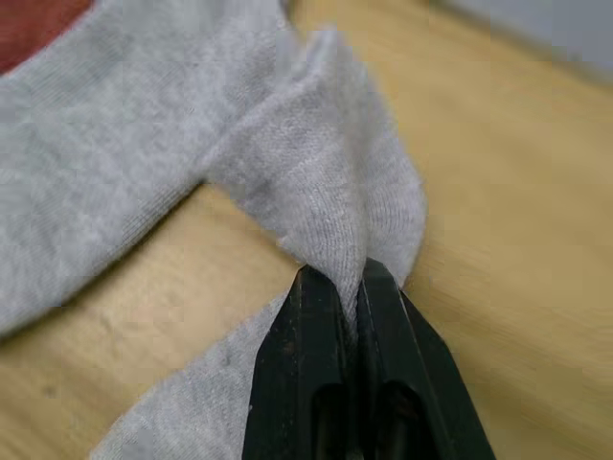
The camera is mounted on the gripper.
1. Going by depth from the camera, is the point at (336, 189) the nearer one relative to the point at (14, 98)?
Yes
2. Using depth, how far is the point at (336, 189) from the point at (67, 315)?
The Euclidean distance from the point at (336, 189) to the point at (67, 315) measures 85 millimeters.
3. Could you estimate how far the outermost grey sock located at (316, 183) is from the camera?
The camera is separated from the outermost grey sock located at (316, 183) by 81 millimeters.
4. depth check: the point at (338, 147) vs the point at (516, 345), which is farther
Of the point at (338, 147) and the point at (516, 345), the more distant from the viewpoint is the point at (516, 345).
5. Give me the direct distance from the outermost grey sock located at (316, 183) to the point at (516, 345).
The actual distance between the outermost grey sock located at (316, 183) and the point at (516, 345) is close to 83 millimeters.
6. what is distance of the point at (67, 315) to the camera
The distance from the camera to the point at (67, 315) is 105 millimeters.
